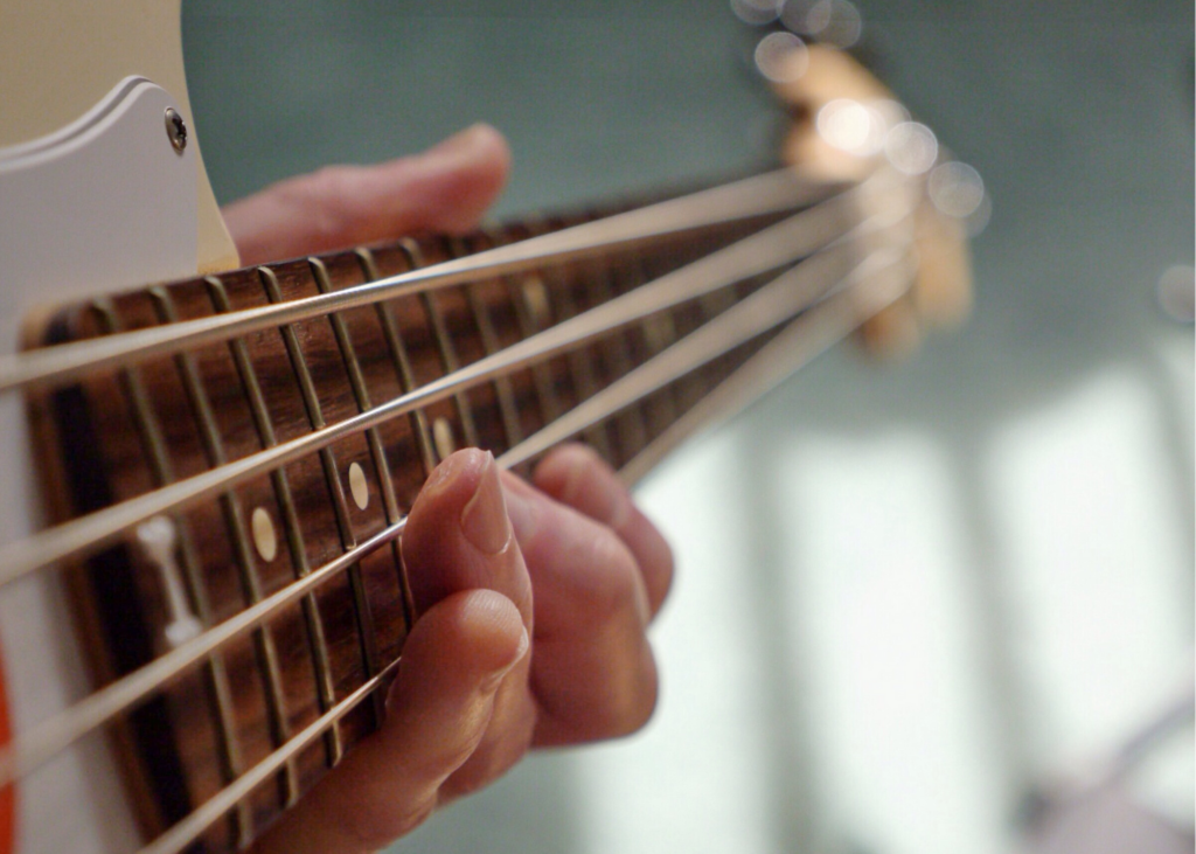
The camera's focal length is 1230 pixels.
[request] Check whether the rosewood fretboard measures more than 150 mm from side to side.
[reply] No.
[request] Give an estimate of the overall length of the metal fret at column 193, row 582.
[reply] I'd guess 71 mm.
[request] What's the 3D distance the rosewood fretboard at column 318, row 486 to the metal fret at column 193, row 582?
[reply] Just about 29 mm.
